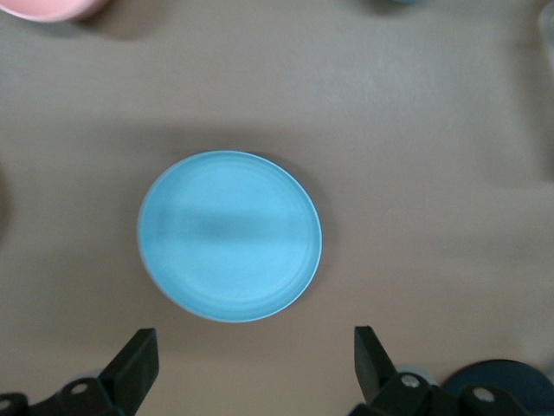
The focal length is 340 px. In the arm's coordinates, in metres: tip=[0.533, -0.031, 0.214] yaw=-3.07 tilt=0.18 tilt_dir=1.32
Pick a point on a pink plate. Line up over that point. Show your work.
Pink plate: pixel (48, 15)
Going straight down, the gripper lands at: (278, 207)
Offset right in the picture ≈ -0.203 m
Offset up in the picture ≈ 0.187 m
Picture right, in the arm's axes = (cos(yaw), sin(yaw)) = (cos(-3.07), sin(-3.07)) = (-0.997, -0.072)
Picture up, in the arm's axes = (-sin(yaw), cos(yaw)) = (0.072, -0.997)
Move = offset right * picture right + offset up * picture up = -0.203 * (-0.997, -0.072) + 0.187 * (0.072, -0.997) = (0.216, -0.172) m
New position = tip + move = (0.533, -0.031) + (0.216, -0.172) = (0.749, -0.203) m
Distance to move = sqrt(0.216^2 + (-0.172)^2) = 0.276 m
Lined up before the move (within 0.02 m)? 0.276 >= 0.02, so no
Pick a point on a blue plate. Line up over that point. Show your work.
Blue plate: pixel (229, 229)
Going straight down, the gripper lands at: (278, 207)
Offset right in the picture ≈ -0.056 m
Offset up in the picture ≈ -0.026 m
Picture right, in the arm's axes = (cos(yaw), sin(yaw)) = (cos(-3.07), sin(-3.07)) = (-0.997, -0.072)
Picture up, in the arm's axes = (-sin(yaw), cos(yaw)) = (0.072, -0.997)
Move = offset right * picture right + offset up * picture up = -0.056 * (-0.997, -0.072) + (-0.026) * (0.072, -0.997) = (0.054, 0.030) m
New position = tip + move = (0.533, -0.031) + (0.054, 0.030) = (0.587, -0.001) m
Distance to move = sqrt(0.054^2 + 0.030^2) = 0.062 m
Lined up before the move (within 0.02 m)? 0.062 >= 0.02, so no
